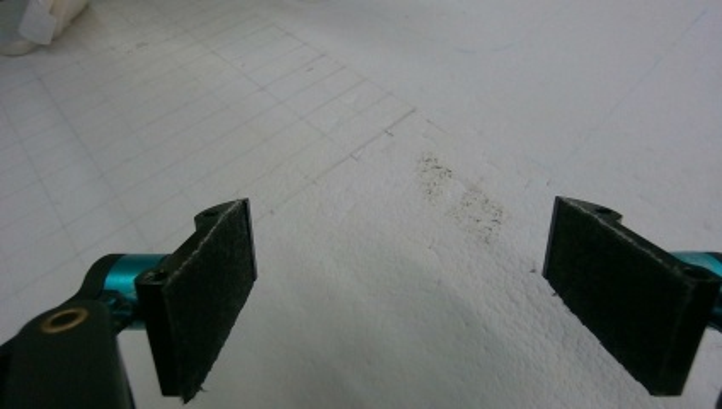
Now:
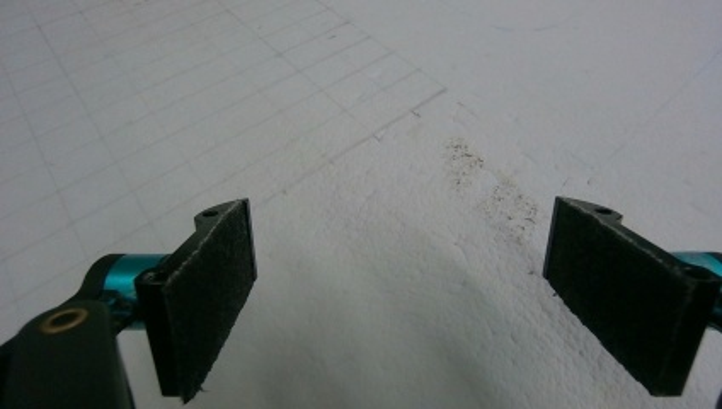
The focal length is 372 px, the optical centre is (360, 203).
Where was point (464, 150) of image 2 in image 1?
[434, 163]
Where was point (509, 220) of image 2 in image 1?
[478, 223]
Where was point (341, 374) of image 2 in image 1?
[330, 371]
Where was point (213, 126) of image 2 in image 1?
[204, 158]
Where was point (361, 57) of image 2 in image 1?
[337, 85]
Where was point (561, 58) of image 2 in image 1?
[518, 74]
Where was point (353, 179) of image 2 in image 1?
[334, 196]
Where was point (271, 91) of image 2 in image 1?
[256, 122]
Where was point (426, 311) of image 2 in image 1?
[405, 309]
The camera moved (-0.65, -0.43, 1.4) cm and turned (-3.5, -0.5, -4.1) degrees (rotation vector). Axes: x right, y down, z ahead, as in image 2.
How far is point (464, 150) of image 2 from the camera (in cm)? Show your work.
In image 1: (434, 163)
Lens distortion: small
Without the rotation = (434, 163) rotated by (3.5, 0.5, 4.1) degrees = (442, 145)
Shift in x = 442 − 464 = -22 px
Pixels from centre = 442 − 360 = 82 px
Depth = (focal length × move right − pixels from centre × move ahead) ÷ shift = (372 × (-0.65) − 82 × 1.4) ÷ (-22) = (-241.8 − 114.8) ÷ (-22) = -356.6 ÷ (-22) = 16.2 cm
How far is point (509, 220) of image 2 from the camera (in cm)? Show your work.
In image 1: (478, 223)
Lens distortion: small
Without the rotation = (478, 223) rotated by (3.5, 0.5, 4.1) degrees = (480, 209)
Shift in x = 480 − 509 = -29 px
Pixels from centre = 480 − 360 = 120 px
Depth = (focal length × move right − pixels from centre × move ahead) ÷ shift = (372 × (-0.65) − 120 × 1.4) ÷ (-29) = (-241.8 − 168) ÷ (-29) = -409.8 ÷ (-29) = 14.1 cm
